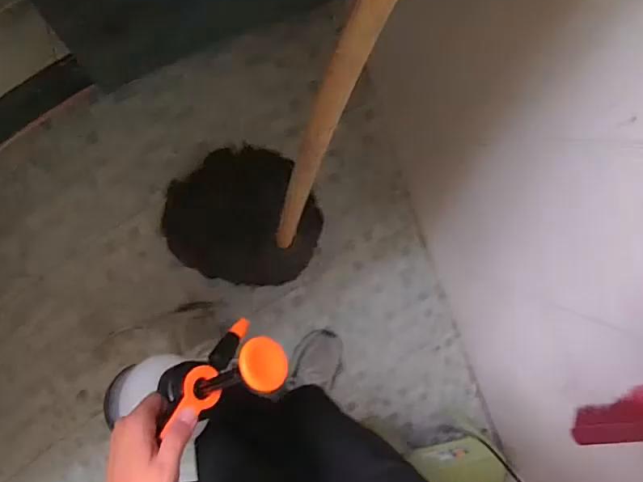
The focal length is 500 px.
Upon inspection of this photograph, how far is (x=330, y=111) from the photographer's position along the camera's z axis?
0.492m

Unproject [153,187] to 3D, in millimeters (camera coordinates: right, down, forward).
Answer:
(-327, -108, 912)

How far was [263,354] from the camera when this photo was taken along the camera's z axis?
1.252 ft

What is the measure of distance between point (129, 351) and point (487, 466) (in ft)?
2.642

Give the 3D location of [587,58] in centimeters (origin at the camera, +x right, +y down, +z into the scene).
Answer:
(29.3, -23.0, 50.1)

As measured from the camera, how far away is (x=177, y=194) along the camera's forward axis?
36.00 inches

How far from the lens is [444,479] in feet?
3.233

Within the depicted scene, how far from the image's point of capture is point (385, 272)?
43.66 inches

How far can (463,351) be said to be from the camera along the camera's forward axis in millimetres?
1182

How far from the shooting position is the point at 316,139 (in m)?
0.530

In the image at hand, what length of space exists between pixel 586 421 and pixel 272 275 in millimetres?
637

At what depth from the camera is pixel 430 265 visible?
112.8cm

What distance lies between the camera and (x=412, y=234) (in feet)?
3.672

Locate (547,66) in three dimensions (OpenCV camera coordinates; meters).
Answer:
(0.274, -0.237, 0.571)

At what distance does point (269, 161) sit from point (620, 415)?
754mm
